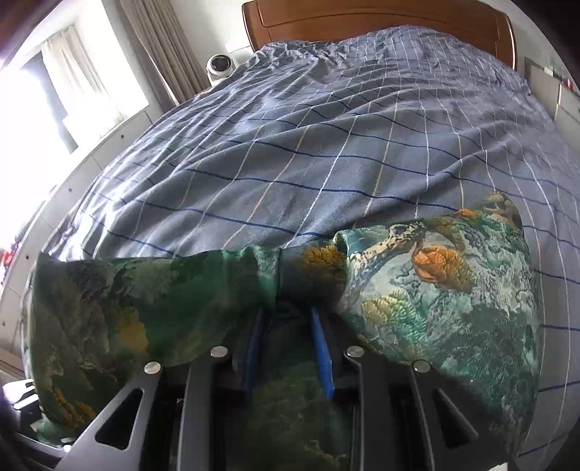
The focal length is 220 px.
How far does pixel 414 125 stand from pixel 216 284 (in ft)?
0.977

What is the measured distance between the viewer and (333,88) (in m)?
0.389

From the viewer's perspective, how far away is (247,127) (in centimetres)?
30.6

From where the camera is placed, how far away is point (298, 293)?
0.119 m

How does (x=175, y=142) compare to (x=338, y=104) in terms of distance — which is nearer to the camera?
(x=338, y=104)

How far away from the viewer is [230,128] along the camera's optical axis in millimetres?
333

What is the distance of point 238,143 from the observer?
262 millimetres

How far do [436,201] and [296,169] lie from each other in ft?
0.446

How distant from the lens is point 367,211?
6.62 inches

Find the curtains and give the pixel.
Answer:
[159,43]

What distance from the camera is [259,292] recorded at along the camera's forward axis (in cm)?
12.0

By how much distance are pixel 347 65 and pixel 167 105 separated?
1.663m

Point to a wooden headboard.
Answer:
(381,21)

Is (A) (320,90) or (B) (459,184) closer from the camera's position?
(B) (459,184)

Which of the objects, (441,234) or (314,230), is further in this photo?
(314,230)

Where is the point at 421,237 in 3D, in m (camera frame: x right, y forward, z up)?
(0.078, 0.110, 0.007)

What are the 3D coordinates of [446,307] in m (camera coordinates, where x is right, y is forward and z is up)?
(0.079, 0.085, -0.028)

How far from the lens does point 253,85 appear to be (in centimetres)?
55.3

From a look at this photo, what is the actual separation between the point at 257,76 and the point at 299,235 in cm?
85.2
